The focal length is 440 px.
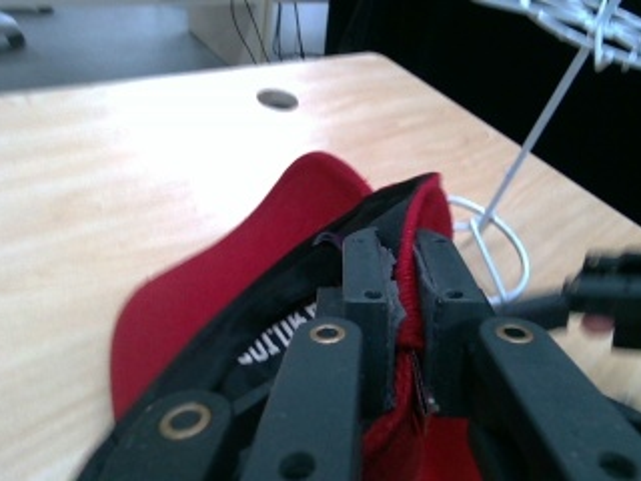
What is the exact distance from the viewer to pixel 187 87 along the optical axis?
19.84 inches

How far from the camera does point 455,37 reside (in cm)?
109.1

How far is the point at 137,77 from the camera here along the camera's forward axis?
5.218 ft

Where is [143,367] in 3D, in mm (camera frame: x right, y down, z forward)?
(-97, 70, 245)

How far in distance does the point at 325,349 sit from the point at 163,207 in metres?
0.323

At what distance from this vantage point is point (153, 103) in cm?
46.6

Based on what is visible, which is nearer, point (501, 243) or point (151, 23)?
point (501, 243)

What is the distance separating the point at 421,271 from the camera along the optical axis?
0.089 metres

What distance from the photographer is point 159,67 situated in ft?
5.454

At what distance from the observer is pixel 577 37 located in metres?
0.229

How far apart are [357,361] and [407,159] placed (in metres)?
0.440

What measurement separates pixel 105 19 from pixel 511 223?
2011 mm

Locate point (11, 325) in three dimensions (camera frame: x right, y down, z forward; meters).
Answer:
(-0.183, 0.050, 0.268)

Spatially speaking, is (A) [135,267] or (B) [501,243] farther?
(B) [501,243]

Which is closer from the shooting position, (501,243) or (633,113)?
(501,243)

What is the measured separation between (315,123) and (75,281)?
11.92 inches

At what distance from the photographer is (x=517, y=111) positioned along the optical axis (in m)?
1.018
